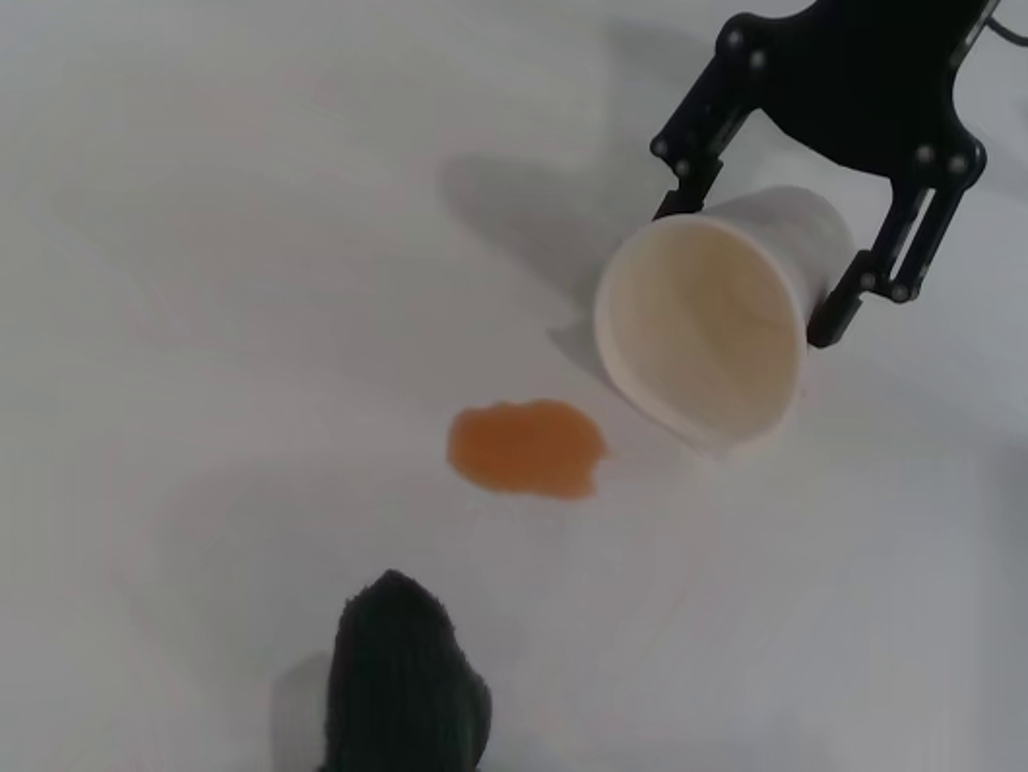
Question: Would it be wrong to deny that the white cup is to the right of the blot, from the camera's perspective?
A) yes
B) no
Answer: A

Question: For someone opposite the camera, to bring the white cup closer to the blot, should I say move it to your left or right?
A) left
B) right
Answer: B

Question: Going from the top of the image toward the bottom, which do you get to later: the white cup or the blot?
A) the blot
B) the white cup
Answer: A

